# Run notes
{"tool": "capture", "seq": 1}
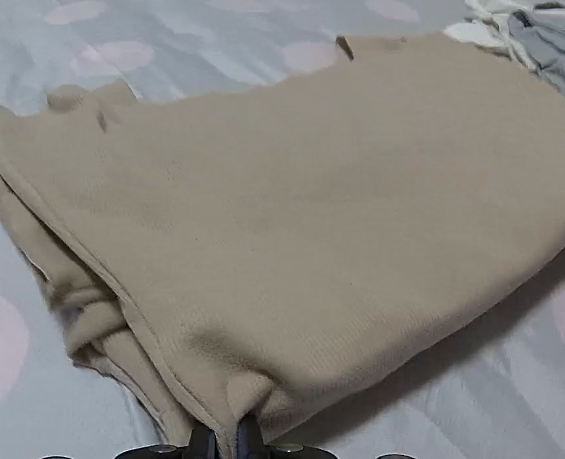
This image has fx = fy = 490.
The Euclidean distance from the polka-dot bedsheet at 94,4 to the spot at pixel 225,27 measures 6.9 inches.
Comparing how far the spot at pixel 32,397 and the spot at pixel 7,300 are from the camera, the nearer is the spot at pixel 32,397.
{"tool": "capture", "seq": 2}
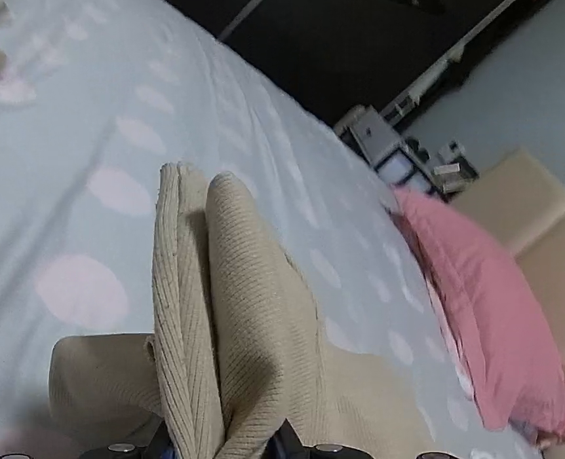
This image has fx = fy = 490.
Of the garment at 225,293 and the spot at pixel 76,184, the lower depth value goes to the garment at 225,293.
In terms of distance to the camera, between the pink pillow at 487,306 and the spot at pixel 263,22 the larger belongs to the spot at pixel 263,22.
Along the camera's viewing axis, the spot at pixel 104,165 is 18.6 inches out.
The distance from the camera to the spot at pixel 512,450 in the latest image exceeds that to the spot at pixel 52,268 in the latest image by 22.9 inches.
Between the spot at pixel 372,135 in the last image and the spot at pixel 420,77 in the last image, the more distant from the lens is the spot at pixel 420,77 in the last image.
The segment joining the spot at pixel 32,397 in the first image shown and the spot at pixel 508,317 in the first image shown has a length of 9.3 inches.
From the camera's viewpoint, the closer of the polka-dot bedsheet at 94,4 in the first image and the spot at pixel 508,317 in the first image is the spot at pixel 508,317 in the first image.
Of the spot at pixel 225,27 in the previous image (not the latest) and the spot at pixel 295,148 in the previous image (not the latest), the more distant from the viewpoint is the spot at pixel 225,27 in the previous image (not the latest).
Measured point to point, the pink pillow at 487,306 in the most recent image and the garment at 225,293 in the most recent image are 42.8 inches apart.
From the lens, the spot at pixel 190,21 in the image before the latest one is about 18.1 inches away.
